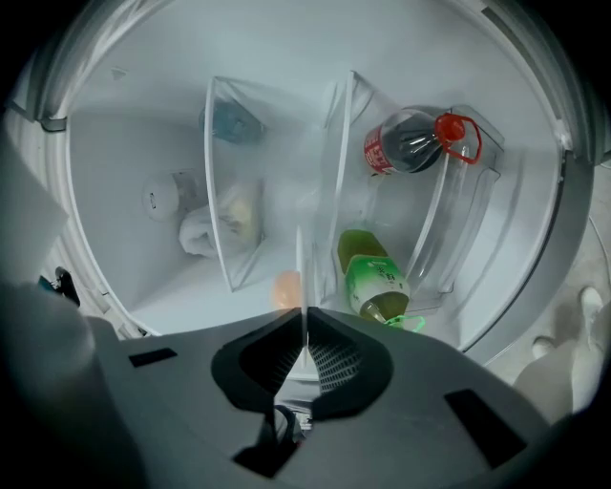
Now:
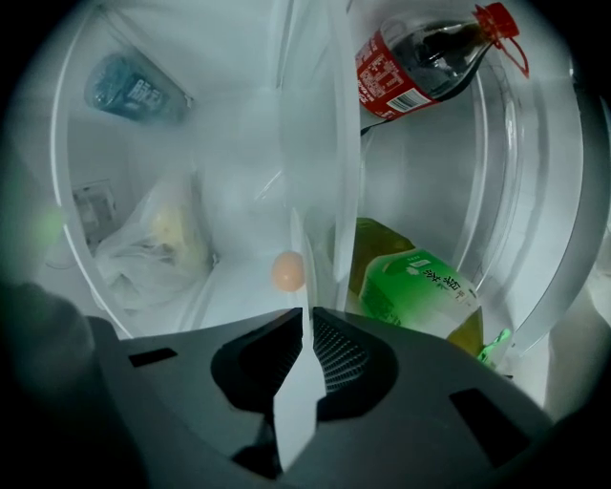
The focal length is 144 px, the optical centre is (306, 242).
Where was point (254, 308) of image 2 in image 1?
[284, 270]
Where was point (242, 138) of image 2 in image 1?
[296, 162]
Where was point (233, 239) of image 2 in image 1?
[277, 226]
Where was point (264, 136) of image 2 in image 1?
[311, 162]
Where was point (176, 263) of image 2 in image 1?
[240, 234]
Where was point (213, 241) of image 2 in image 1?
[263, 225]
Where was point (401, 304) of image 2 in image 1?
[358, 278]
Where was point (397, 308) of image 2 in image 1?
[355, 280]
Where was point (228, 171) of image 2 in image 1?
[283, 182]
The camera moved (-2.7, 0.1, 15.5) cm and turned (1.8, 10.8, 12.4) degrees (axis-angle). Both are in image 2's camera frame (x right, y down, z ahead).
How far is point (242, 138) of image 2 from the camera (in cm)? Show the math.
Match in image 1: (296, 162)
Lens distortion: too large to triangulate
Depth: about 25.4 cm
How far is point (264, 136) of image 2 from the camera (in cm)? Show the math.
Match in image 1: (311, 162)
Lens distortion: too large to triangulate
Depth: about 26.1 cm
